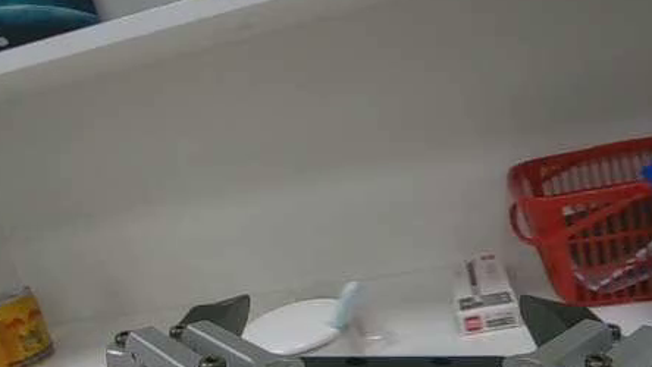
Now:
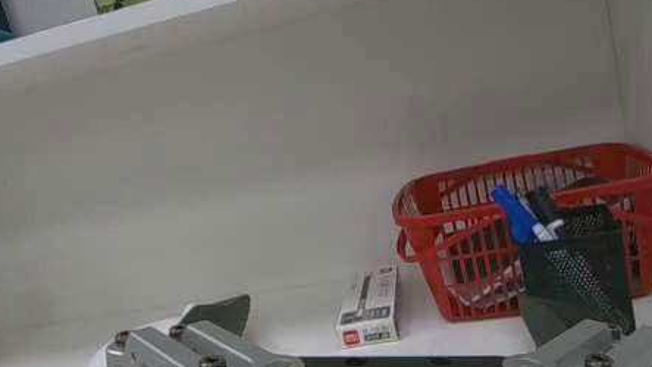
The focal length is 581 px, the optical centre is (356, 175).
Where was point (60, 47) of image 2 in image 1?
[191, 20]
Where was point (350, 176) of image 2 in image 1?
[445, 162]
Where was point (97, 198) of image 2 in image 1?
[179, 186]
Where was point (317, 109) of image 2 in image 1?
[414, 93]
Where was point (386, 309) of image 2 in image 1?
[506, 294]
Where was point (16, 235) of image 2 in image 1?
[93, 224]
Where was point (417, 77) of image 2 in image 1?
[520, 59]
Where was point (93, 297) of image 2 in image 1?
[171, 287]
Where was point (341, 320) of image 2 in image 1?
[460, 306]
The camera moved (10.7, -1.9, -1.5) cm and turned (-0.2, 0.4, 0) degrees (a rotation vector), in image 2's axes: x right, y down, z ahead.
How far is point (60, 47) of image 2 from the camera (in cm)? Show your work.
Match in image 1: (191, 20)
Lens distortion: small
Corrected for the turn = (191, 20) rotated by (0.2, -0.4, 0) degrees = (186, 18)
Shift in x = 186 - 60 = 126 px
Pixels from centre = 186 - 356 = -170 px
Depth = (focal length * move right - pixels from centre * move ahead) / shift = (581 * 10.7 - (-170) * (-1.5)) / 126 = (6216.7 - 255) / 126 = 5961.7 / 126 = 47.3 cm
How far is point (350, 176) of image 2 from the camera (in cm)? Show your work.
Match in image 1: (445, 162)
Lens distortion: small
Corrected for the turn = (445, 162) rotated by (0.2, -0.4, 0) degrees = (441, 160)
Shift in x = 441 - 350 = 91 px
Pixels from centre = 441 - 356 = 85 px
Depth = (focal length * move right - pixels from centre * move ahead) / shift = (581 * 10.7 - 85 * (-1.5)) / 91 = (6216.7 - (-127.5)) / 91 = 6344.2 / 91 = 69.7 cm
